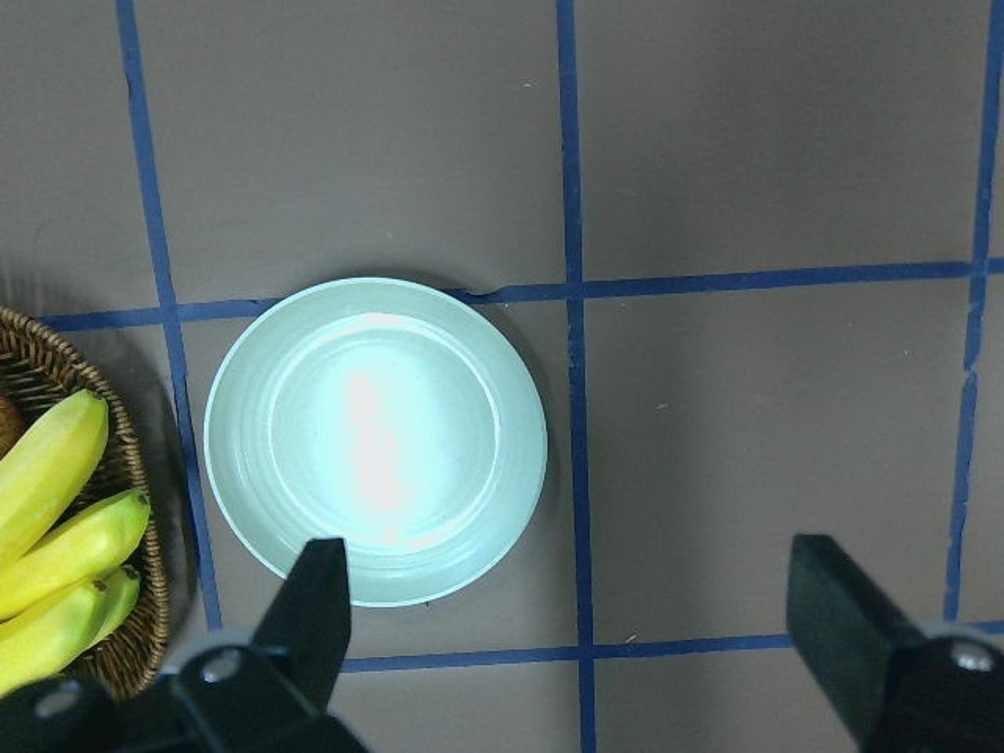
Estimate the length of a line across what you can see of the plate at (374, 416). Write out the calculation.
Real size: about 19.6 cm
Opposite edges: (213, 380), (536, 497)
Apparent size = sqrt((536 - 213)^2 + (497 - 380)^2) = 344 px
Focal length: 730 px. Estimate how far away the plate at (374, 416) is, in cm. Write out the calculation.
Distance = focal length * real size / apparent size = 730 * 19.6 / 344 = 41.6 cm
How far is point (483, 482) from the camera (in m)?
0.441
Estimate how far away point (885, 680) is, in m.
0.105
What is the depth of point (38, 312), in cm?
42.7
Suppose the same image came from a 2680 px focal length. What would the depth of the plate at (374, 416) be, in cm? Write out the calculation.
Distance = focal length * real size / apparent size = 2680 * 19.6 / 344 = 152.7 cm
